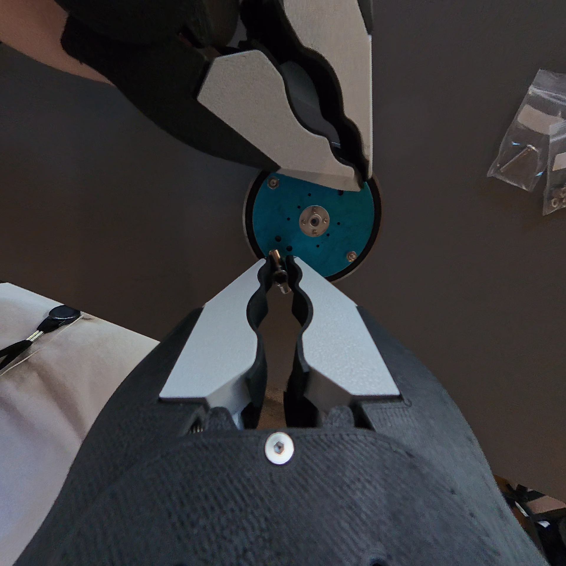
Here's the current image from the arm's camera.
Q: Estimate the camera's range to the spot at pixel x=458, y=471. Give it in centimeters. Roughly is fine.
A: 5
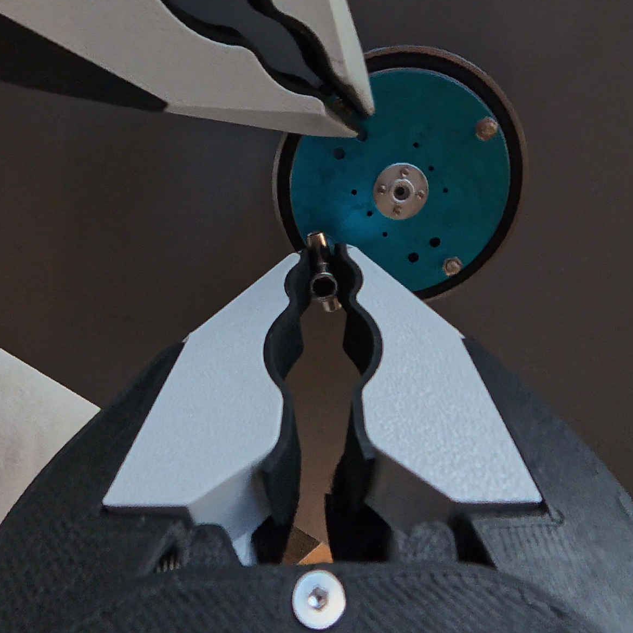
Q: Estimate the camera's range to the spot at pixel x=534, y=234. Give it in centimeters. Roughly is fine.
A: 19
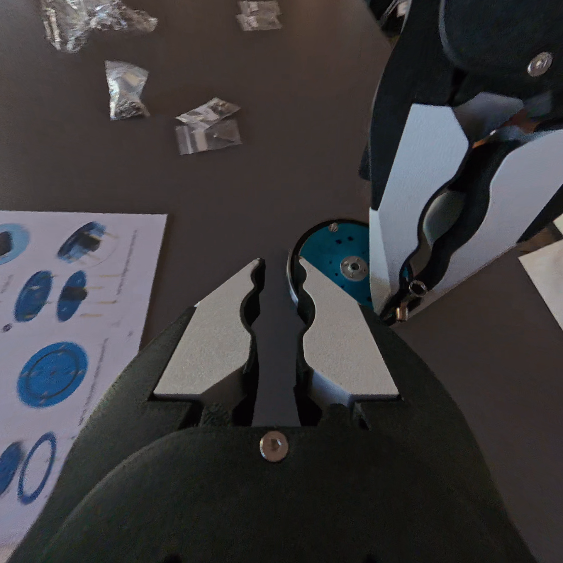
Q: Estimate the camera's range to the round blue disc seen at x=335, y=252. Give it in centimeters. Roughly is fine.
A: 17
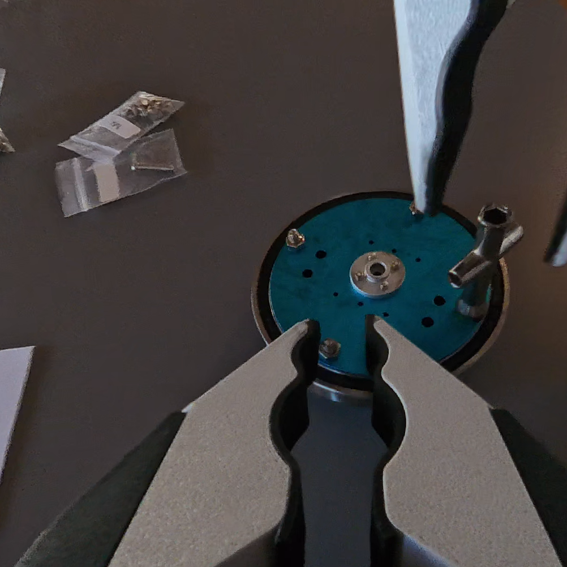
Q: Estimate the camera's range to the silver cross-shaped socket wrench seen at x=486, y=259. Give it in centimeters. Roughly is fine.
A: 13
